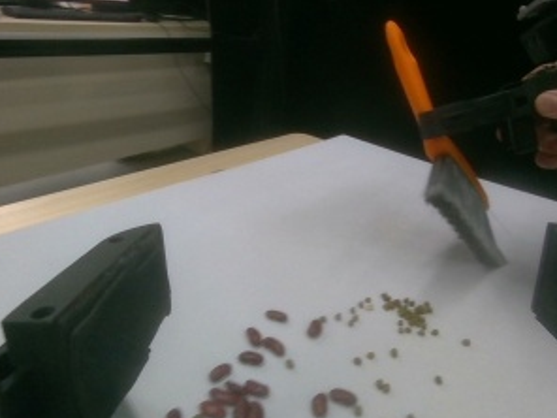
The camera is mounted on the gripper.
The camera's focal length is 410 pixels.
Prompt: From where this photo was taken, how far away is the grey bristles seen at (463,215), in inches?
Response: approximately 13.5 in

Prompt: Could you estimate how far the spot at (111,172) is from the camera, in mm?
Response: approximately 1612 mm

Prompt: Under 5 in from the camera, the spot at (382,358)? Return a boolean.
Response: false

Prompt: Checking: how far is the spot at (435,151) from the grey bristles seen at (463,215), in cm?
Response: approximately 6.1 cm

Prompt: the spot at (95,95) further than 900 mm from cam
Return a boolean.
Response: true

